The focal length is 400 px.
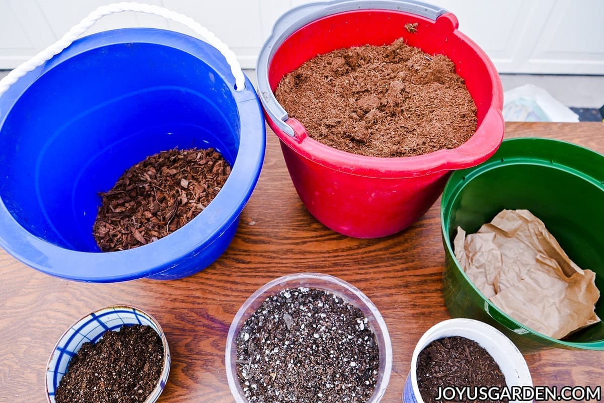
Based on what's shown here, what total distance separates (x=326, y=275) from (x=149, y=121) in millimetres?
490

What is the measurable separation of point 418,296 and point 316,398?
0.82 feet

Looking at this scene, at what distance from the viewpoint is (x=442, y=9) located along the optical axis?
0.72 meters

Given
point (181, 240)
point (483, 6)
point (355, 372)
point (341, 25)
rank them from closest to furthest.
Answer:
point (181, 240), point (355, 372), point (341, 25), point (483, 6)

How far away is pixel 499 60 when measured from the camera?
1.72 metres

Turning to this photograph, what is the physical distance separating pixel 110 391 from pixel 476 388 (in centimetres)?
54

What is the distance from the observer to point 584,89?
1783mm

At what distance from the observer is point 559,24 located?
5.04ft

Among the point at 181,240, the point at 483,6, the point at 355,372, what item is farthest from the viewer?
the point at 483,6

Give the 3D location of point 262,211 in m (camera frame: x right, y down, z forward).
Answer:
(-0.08, 0.02, 0.81)

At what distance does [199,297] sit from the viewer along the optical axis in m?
0.71

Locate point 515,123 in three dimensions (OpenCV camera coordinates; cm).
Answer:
(49, -18, 90)

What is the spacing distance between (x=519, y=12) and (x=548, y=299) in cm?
127

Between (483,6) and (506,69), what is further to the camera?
(506,69)

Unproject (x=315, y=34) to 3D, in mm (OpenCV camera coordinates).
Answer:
(26, -312, 740)

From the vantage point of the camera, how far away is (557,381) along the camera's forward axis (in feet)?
2.07

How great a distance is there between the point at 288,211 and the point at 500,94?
1.41ft

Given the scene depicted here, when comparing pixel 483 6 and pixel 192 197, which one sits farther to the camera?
pixel 483 6

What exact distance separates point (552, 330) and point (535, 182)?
25 cm

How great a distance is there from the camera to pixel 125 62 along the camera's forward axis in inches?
28.5

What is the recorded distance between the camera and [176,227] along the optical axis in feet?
2.45

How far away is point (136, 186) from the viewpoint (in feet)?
2.70
